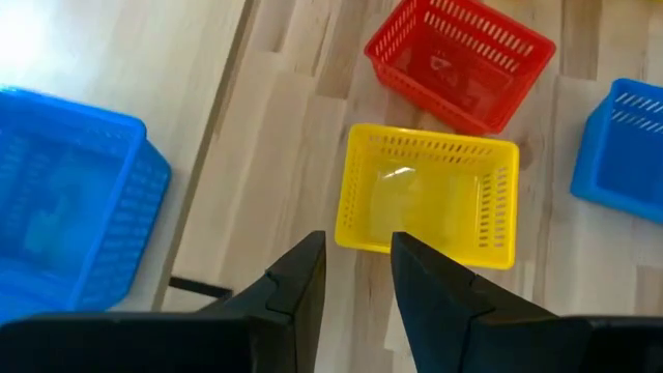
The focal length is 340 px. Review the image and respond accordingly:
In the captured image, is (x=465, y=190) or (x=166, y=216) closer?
(x=166, y=216)

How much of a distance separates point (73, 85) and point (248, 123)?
17.2 cm

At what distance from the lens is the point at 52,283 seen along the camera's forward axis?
209mm

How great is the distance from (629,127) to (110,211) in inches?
18.05

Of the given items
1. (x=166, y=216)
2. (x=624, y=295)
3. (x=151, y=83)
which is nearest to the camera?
(x=166, y=216)

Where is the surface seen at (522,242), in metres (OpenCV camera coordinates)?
(0.193, 0.055, 0.340)

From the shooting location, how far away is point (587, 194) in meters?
0.312

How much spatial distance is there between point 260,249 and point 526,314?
1.050 feet

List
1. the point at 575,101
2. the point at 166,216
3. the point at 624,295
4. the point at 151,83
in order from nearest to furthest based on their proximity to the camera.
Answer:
1. the point at 166,216
2. the point at 151,83
3. the point at 624,295
4. the point at 575,101

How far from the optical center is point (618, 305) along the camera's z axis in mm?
322

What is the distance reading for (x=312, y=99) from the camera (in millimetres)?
389

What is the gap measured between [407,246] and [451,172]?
288mm

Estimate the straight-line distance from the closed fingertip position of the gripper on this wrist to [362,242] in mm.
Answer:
195

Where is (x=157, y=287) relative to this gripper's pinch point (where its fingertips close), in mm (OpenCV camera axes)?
(-120, 42, 98)

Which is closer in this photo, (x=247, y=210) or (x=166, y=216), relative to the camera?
(x=166, y=216)

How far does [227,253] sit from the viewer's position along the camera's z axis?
1.168 ft

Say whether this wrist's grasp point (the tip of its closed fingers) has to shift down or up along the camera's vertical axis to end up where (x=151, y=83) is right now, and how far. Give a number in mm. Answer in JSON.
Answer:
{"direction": "up", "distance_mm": 95}

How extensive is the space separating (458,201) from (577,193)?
0.115 metres

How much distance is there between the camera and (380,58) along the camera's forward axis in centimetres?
36.1

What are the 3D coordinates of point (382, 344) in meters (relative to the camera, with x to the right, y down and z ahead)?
(0.048, 0.152, 0.327)

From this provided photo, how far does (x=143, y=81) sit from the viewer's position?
9.42 inches

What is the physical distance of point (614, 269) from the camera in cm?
32.9

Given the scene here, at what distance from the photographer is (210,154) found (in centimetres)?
38.2

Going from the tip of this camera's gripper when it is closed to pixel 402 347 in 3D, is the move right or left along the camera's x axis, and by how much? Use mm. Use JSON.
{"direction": "right", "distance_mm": 57}

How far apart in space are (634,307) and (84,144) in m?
0.491

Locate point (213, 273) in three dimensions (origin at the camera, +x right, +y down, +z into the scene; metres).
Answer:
(-0.127, 0.088, 0.353)

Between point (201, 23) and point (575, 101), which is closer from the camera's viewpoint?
point (201, 23)
